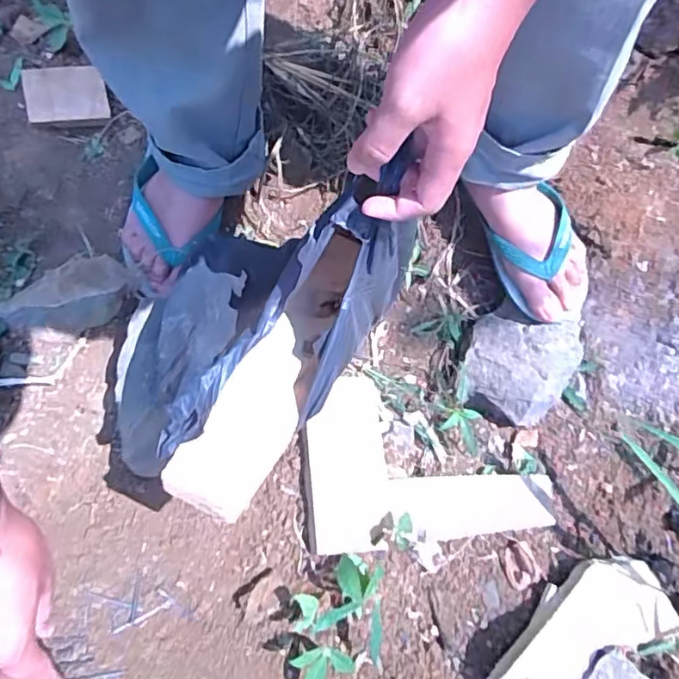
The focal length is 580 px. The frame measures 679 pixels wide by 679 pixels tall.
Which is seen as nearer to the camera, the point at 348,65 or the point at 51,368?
the point at 51,368

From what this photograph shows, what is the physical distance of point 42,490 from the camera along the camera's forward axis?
54.4cm

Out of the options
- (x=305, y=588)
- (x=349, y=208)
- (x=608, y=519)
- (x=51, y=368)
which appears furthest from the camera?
(x=608, y=519)

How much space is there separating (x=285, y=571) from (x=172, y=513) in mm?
113

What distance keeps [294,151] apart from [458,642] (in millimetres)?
561

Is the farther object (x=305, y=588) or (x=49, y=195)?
(x=49, y=195)

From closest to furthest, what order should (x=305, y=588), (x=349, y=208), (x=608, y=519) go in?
(x=349, y=208)
(x=305, y=588)
(x=608, y=519)

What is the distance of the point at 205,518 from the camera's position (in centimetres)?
54.1

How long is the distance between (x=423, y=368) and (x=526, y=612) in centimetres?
25.2

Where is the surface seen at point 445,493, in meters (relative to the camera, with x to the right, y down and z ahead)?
(0.109, 0.155, 0.625)

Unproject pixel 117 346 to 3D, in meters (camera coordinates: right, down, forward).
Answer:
(-0.239, 0.004, 0.623)

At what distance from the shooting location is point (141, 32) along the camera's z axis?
1.394 feet

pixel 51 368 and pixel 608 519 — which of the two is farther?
pixel 608 519

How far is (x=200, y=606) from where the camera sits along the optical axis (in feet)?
1.676

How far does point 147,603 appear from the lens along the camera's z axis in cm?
50.1

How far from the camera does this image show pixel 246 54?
494 mm

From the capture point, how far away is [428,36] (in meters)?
0.271

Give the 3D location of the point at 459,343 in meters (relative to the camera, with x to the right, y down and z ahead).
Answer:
(0.137, 0.002, 0.669)

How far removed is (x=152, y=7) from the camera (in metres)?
0.410

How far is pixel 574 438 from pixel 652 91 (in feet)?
1.449

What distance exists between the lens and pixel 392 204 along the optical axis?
1.187 feet

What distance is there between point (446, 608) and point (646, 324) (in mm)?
392

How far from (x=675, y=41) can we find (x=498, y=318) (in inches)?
16.49
